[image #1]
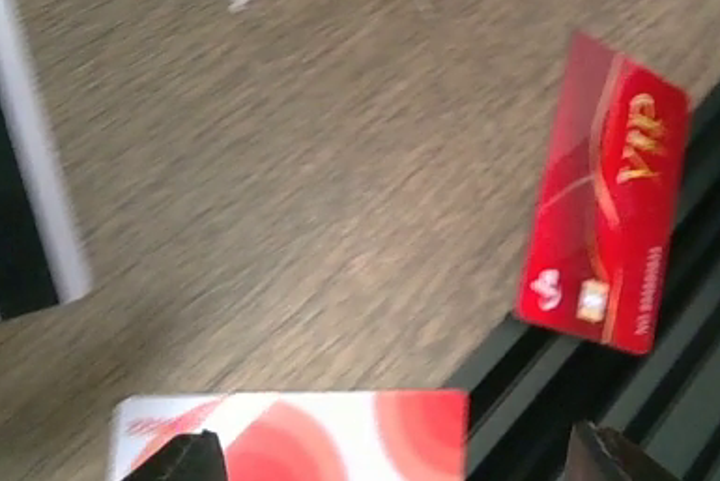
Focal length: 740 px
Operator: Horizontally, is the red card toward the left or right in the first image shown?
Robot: right
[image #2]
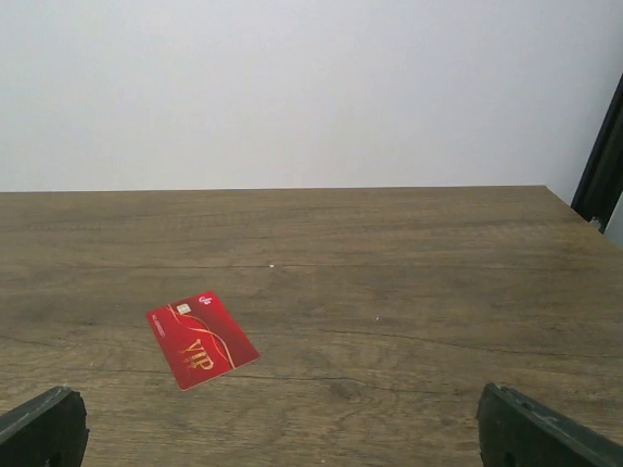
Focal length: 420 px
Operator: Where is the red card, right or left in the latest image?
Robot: left
